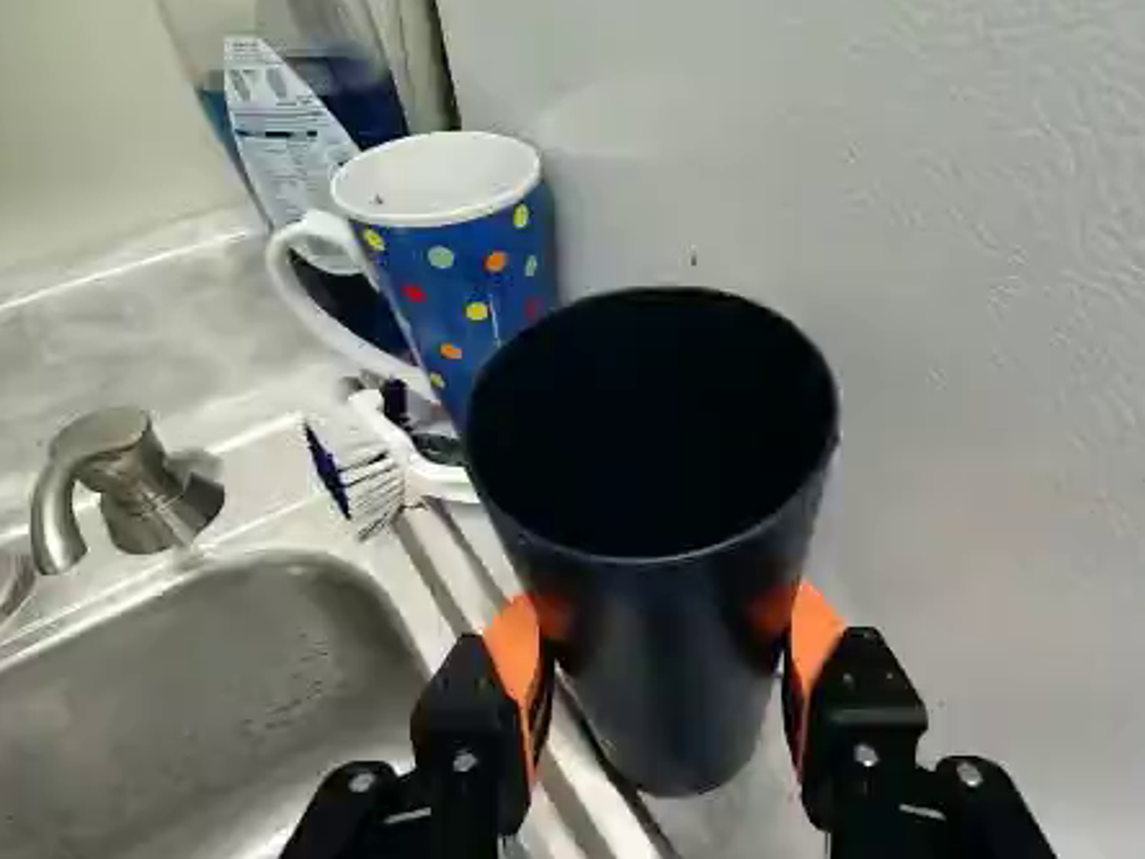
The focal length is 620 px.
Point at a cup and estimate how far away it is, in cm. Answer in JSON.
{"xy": [462, 212], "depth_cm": 24.3}
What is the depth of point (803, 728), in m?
0.138
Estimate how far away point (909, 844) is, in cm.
11.4
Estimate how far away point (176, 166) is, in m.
0.324
